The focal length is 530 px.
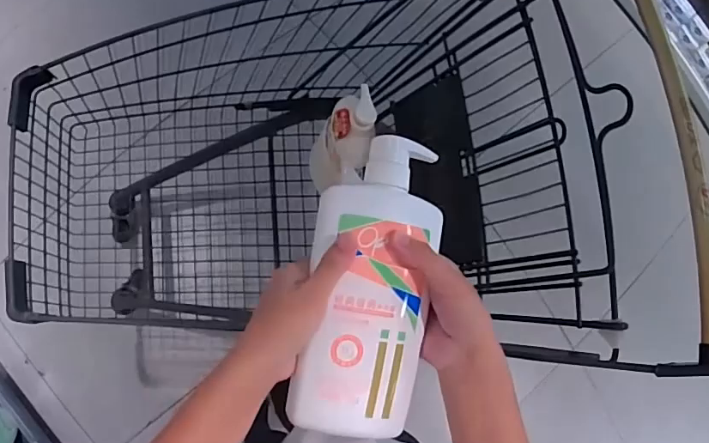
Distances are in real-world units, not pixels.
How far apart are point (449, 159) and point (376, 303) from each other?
1.251ft

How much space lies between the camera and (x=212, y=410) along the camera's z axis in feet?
1.141

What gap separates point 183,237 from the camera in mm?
870

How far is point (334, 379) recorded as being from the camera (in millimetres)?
382

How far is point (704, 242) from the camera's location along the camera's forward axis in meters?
0.466

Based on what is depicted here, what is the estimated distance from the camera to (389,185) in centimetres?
41.9

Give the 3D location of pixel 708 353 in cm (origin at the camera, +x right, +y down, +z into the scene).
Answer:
(37.4, 10.4, 44.5)

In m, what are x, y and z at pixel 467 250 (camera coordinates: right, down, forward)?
(0.148, 0.032, 0.682)

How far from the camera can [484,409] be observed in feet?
1.231

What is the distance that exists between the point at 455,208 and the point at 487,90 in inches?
6.55

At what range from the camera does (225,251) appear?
0.877 m

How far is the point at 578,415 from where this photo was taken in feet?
4.795

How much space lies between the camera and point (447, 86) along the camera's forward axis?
72.8cm

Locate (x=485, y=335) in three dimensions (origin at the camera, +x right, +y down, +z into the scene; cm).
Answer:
(10.2, 8.3, 39.1)

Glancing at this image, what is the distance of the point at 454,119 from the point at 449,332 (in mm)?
392
